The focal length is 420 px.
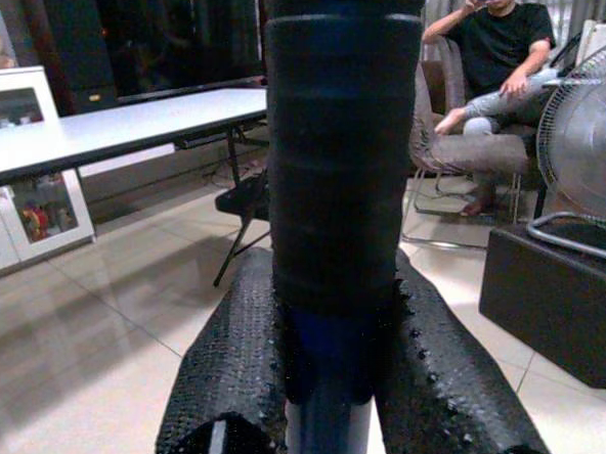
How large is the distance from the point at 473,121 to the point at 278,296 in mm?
2015

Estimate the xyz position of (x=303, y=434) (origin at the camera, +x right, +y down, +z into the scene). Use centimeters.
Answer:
(0.0, 4.2, 8.4)

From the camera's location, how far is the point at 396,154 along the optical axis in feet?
0.204

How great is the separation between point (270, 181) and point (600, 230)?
1299mm

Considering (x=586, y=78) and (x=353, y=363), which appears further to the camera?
(x=586, y=78)

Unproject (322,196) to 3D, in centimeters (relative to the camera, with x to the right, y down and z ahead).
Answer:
(0.3, -0.4, 6.0)

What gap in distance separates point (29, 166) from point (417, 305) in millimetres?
923

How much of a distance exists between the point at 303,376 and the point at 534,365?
1238mm

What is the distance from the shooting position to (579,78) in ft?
3.280

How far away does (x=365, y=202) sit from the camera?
0.061 meters

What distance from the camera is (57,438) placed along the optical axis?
38.75 inches

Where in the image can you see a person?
(487, 70)

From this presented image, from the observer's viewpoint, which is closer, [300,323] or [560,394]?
[300,323]

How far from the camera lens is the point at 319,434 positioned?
8.3cm

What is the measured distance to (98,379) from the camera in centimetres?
115.0

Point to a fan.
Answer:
[580,120]

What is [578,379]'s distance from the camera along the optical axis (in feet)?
3.412

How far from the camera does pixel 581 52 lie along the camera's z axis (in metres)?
1.265
